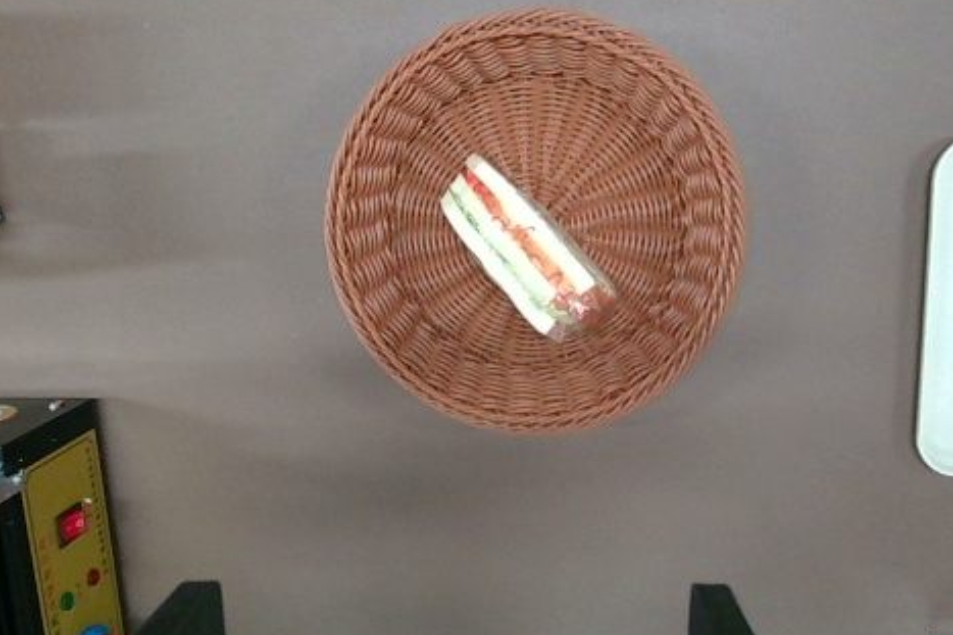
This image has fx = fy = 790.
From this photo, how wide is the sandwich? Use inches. 2.1 in
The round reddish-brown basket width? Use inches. 11.4 in
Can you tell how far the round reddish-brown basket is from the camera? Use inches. 23.5 in
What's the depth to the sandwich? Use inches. 20.2 in
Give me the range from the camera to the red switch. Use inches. 24.1 in
